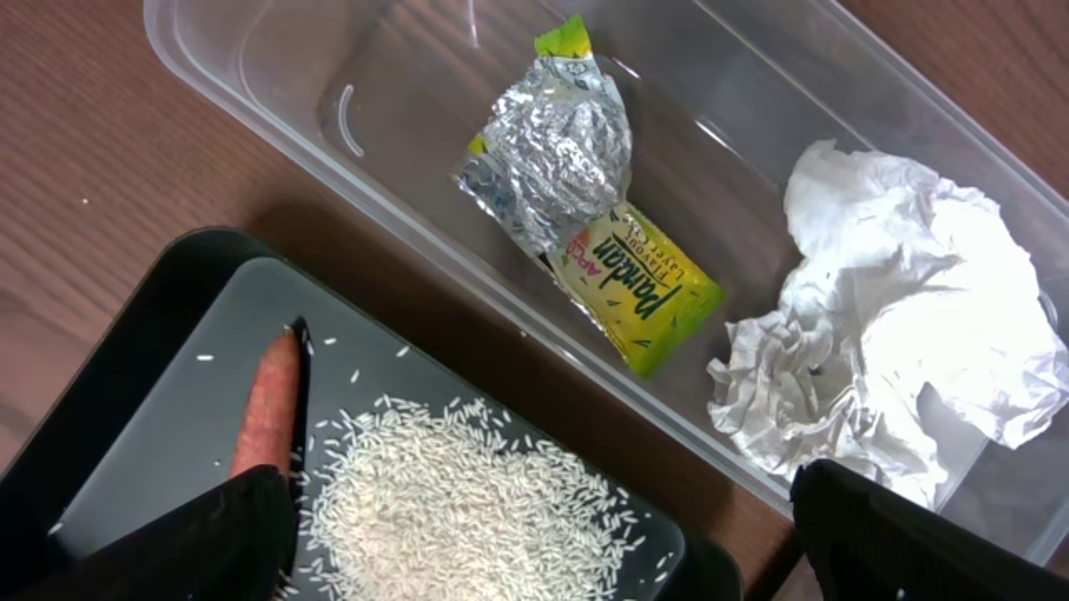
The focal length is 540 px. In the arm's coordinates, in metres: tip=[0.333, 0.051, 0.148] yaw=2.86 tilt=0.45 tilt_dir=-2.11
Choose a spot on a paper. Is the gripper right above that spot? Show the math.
Paper: at (907, 314)
Spot straight below the gripper: (493, 366)
Error right in the image ≈ 0.154 m
Error up in the image ≈ 0.028 m
Image right, in the arm's axes = (cos(yaw), sin(yaw)) = (cos(2.86), sin(2.86)) = (-0.961, 0.278)
Image up, in the arm's axes = (-sin(yaw), cos(yaw)) = (-0.278, -0.961)
Move = error right * image right + error up * image up = 0.154 * (-0.961, 0.278) + 0.028 * (-0.278, -0.961) = (-0.156, 0.016) m
Goal = tip + move = (0.333, 0.051) + (-0.156, 0.016) = (0.177, 0.067) m
Distance to move = sqrt((-0.156)^2 + 0.016^2) = 0.157 m
Lined up (within 0.02 m)? 0.157 >= 0.02, so no
